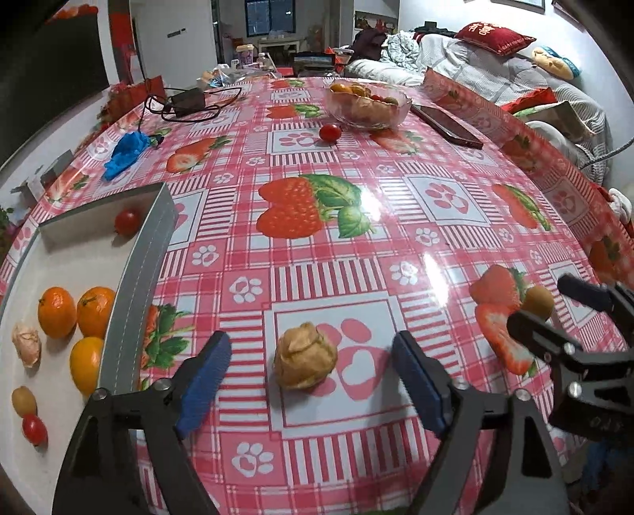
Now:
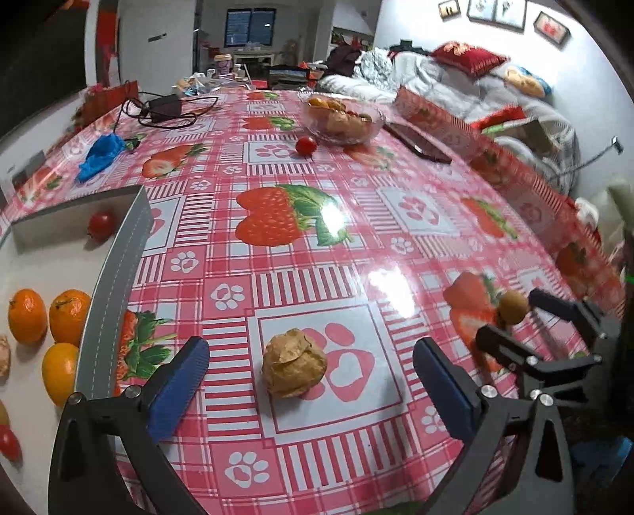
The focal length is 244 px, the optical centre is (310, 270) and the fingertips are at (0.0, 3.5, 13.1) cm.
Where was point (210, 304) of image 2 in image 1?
[228, 297]
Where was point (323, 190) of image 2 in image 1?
[348, 179]
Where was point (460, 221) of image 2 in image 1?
[491, 209]
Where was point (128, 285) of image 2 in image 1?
[152, 281]
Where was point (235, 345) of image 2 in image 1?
[251, 338]
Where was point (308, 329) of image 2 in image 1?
[324, 325]
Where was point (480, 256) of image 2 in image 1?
[510, 248]
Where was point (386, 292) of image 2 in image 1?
[408, 287]
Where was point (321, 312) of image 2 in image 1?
[338, 307]
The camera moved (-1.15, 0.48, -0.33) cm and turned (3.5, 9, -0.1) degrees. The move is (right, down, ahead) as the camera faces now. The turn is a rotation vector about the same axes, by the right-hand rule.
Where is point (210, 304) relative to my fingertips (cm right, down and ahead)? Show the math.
In image 1: (228, 297)
Lens distortion: too large to triangulate
Depth by eye ≈ 12.9 cm
Right of the camera ≈ -5.7 cm
Down from the camera ≈ 1.9 cm
From the fingertips = (right, down, depth) - fingertips = (-5.7, 1.9, 12.9) - (0.0, 3.5, 13.1) = (-5.7, -1.6, -0.2) cm
If I closed now, would that point be between the fingertips? no
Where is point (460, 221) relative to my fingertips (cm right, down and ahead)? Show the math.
In image 1: (491, 209)
Lens distortion: too large to triangulate
Depth by eye ≈ 22.3 cm
Right of the camera ≈ 16.1 cm
Down from the camera ≈ -5.3 cm
From the fingertips = (right, down, depth) - fingertips = (16.1, -5.3, 22.3) - (0.0, 3.5, 13.1) = (16.1, -8.8, 9.2) cm
If I closed now, would that point be between the fingertips? no
